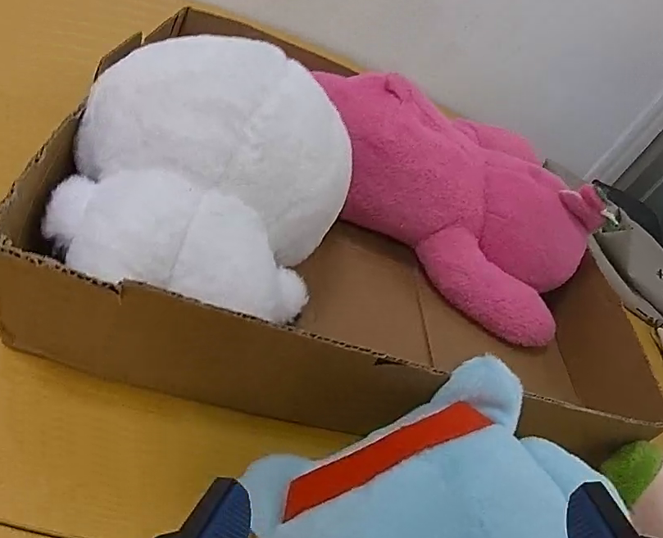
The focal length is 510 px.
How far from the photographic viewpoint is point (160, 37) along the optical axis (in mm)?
365

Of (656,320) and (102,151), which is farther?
(656,320)

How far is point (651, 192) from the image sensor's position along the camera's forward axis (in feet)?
3.240

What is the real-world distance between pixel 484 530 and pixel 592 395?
0.295 m

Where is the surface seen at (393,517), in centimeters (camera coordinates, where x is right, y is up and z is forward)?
(2.1, -9.0, 16.7)

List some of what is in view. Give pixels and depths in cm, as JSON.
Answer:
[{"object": "cardboard box", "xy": [208, 347], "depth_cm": 21.2}]

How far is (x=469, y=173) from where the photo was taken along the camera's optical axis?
1.319 ft

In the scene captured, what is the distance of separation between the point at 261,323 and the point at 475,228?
261 mm

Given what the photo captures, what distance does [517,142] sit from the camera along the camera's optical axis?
0.506 m

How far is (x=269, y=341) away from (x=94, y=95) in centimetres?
16.5

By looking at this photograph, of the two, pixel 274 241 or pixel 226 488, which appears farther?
pixel 274 241

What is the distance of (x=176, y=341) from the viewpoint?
210mm

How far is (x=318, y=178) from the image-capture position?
10.23 inches

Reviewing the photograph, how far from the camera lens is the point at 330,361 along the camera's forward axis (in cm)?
22.0

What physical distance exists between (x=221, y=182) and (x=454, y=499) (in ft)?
0.558

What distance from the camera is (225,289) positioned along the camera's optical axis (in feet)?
0.760

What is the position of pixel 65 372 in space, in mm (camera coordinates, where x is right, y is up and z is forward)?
(-137, -46, 229)

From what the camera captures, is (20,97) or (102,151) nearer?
(102,151)
